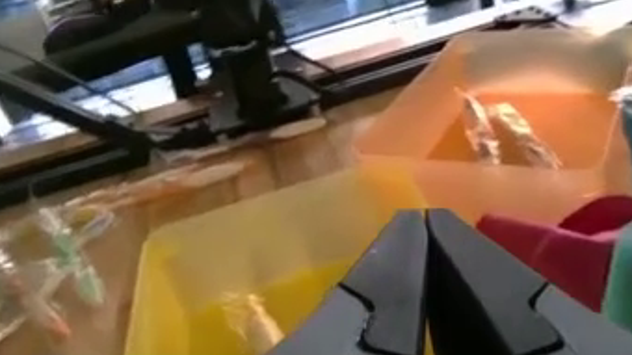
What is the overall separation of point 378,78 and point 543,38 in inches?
7.97

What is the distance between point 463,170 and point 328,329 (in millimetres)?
353

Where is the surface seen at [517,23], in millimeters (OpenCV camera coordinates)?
(261, -199, 745)

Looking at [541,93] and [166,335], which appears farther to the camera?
[541,93]

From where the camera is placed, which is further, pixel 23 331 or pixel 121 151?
pixel 121 151

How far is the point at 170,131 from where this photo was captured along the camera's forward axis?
0.696 m

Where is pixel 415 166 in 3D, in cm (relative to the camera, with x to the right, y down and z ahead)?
(7.1, -0.8, 42.3)

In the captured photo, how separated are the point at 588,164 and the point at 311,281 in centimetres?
24.1

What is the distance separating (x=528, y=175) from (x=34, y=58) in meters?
0.829

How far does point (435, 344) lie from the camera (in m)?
0.095

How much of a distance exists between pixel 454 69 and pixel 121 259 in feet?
1.182

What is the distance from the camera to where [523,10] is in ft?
2.538

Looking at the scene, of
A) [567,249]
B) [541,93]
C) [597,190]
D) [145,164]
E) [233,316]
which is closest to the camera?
[567,249]

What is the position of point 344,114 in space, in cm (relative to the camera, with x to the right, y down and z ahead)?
(3.4, -7.2, 68.2)

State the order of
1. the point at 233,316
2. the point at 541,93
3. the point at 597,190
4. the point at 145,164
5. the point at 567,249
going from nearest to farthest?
the point at 567,249, the point at 597,190, the point at 233,316, the point at 541,93, the point at 145,164

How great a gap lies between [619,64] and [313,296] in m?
0.360

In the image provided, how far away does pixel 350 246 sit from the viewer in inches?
17.89

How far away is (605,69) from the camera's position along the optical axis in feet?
1.803

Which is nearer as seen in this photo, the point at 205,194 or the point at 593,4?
the point at 205,194

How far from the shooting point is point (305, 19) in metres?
3.656

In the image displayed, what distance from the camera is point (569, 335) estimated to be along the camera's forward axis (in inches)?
2.43

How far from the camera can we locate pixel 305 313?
41.9 centimetres

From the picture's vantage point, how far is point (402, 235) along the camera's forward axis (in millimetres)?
91
